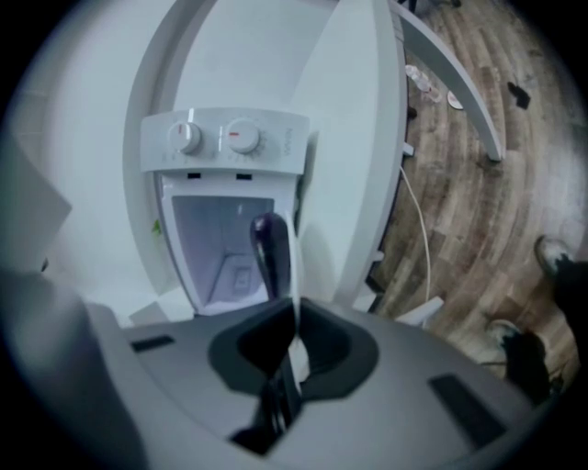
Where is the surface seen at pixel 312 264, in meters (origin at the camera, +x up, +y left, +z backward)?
(-0.045, -0.023, -0.185)

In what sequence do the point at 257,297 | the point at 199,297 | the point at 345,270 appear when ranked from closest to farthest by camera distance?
the point at 345,270
the point at 199,297
the point at 257,297

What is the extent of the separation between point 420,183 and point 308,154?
83.7 centimetres

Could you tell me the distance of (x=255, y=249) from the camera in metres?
0.138

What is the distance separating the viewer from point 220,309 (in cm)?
30.4

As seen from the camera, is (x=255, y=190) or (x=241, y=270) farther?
(x=241, y=270)

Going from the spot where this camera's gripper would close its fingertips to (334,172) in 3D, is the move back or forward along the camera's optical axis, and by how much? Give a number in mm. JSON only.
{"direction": "forward", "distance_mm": 24}

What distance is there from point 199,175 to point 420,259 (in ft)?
3.284

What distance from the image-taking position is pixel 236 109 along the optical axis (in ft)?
0.426

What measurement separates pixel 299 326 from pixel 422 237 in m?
0.888

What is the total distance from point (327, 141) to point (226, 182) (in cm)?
15.6

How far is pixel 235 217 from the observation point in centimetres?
47.4

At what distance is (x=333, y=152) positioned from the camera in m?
0.130

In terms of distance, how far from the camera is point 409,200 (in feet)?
2.312

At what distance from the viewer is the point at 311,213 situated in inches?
7.72

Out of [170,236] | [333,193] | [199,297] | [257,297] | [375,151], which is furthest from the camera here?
[257,297]

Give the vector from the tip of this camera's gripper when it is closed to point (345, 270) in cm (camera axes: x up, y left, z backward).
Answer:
(2.0, -5.0, -0.8)

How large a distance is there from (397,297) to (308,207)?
0.959m

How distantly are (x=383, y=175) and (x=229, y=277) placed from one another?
0.492 metres

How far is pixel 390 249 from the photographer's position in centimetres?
84.5

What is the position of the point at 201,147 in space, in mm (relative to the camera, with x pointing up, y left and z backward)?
(108, 120, -140)

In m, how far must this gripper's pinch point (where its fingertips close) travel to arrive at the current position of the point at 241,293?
0.354

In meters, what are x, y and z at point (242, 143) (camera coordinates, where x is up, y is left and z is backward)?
(0.101, 0.062, -0.137)

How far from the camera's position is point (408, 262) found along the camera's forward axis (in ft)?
2.299

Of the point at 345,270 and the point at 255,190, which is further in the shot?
the point at 255,190

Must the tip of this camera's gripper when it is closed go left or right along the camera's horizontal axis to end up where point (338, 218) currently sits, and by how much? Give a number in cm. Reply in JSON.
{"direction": "right", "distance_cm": 4.6}
